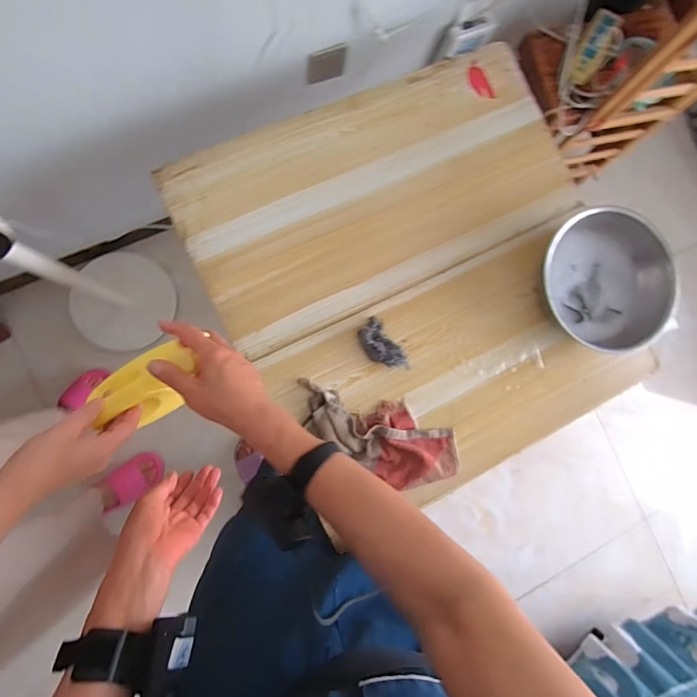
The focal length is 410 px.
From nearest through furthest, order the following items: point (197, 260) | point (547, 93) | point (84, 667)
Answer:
point (84, 667) < point (197, 260) < point (547, 93)

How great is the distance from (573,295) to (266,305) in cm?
61.8

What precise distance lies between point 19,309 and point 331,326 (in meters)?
0.972

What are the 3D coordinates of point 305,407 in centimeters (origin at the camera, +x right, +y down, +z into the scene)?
(-7.9, 10.8, 74.8)

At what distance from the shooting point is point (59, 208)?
1107 millimetres

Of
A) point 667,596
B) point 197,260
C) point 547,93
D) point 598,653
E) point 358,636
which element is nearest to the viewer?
point 358,636

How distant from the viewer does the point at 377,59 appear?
86.9 centimetres

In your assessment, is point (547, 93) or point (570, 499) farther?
point (570, 499)

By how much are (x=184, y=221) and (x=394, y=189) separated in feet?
1.323

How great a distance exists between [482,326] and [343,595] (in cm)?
55.5

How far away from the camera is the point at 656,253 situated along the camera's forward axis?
0.816m

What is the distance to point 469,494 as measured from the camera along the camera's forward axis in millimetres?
1344

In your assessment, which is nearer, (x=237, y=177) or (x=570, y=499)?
(x=237, y=177)

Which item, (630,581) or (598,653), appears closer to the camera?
(598,653)

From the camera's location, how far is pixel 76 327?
3.804ft

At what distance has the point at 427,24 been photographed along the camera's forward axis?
0.876 m

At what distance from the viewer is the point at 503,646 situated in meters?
0.245

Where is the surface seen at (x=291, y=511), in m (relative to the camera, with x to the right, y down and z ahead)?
(-0.049, 0.142, 0.354)

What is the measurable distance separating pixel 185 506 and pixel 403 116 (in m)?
0.799

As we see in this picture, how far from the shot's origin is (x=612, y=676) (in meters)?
1.122

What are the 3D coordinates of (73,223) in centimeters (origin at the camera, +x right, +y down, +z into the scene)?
(-78.0, -35.4, 115.0)

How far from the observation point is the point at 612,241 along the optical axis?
814 mm

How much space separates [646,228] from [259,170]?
76.6 cm
